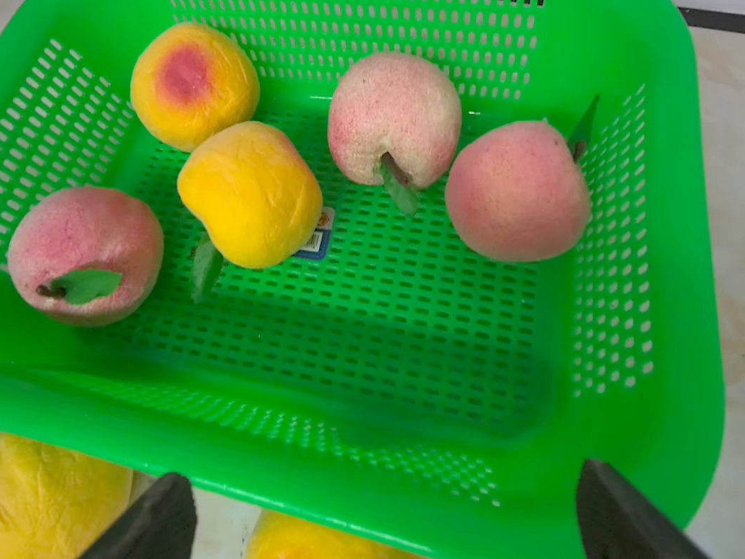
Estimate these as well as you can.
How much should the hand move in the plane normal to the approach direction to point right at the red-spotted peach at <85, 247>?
Go 6.2 in to the left and 1.3 in down.

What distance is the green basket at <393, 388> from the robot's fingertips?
That's about 6.9 in.

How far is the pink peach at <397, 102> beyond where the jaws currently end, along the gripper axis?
Roughly 7.8 in.

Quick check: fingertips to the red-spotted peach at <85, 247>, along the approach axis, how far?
6.1 in in the pointing direction.

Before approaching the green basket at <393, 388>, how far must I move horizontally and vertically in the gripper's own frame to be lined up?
The sideways and vertical offset from the gripper's axis to the green basket at <393, 388> is 0.1 in to the right and 4.2 in down.

